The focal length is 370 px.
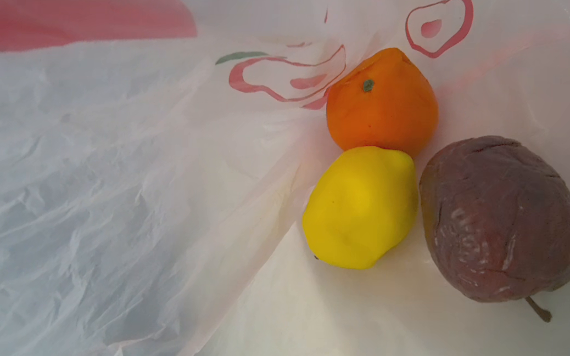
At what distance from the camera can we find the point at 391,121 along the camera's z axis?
0.749ft

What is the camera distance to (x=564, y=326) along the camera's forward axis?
0.183m

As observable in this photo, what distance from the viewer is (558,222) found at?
148mm

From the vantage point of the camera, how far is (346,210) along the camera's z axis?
0.217 m

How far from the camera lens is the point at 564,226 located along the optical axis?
148mm

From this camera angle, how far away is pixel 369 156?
0.219 meters

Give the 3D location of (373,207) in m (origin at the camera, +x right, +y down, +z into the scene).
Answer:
(0.051, 0.016, 0.210)

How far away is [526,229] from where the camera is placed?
5.85 inches

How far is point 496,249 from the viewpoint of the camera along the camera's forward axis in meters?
0.151

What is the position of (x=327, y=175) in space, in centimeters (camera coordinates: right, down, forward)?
(2.8, -0.1, 23.3)

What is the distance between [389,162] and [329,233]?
54mm

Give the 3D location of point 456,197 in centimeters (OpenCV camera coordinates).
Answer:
(7.7, 0.8, 16.4)

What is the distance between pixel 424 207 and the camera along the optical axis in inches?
7.31

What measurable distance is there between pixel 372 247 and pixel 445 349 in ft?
0.213

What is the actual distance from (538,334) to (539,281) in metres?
0.059
